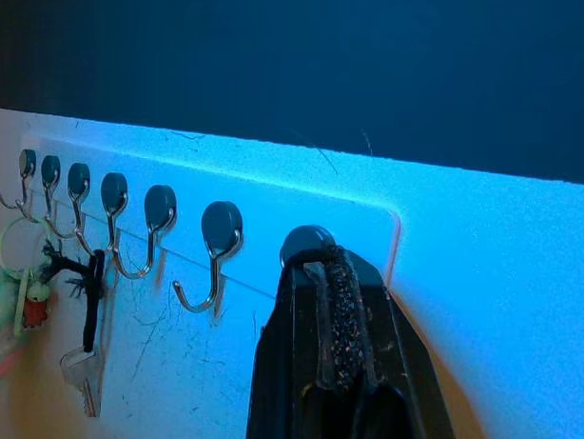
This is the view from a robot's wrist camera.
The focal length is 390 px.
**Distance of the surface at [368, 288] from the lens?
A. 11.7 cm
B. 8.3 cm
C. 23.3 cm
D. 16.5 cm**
B

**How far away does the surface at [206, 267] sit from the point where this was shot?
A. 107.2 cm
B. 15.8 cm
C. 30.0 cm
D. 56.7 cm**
B

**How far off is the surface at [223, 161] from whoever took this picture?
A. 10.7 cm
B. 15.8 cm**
B

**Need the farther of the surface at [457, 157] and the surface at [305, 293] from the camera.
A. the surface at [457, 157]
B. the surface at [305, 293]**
A

